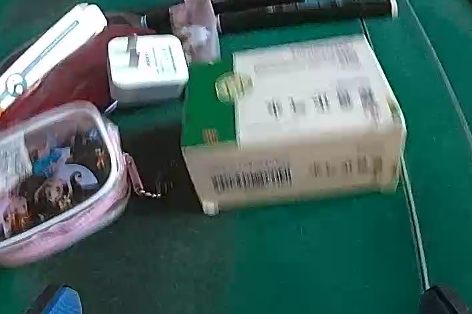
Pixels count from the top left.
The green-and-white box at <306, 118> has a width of 0.100 meters.
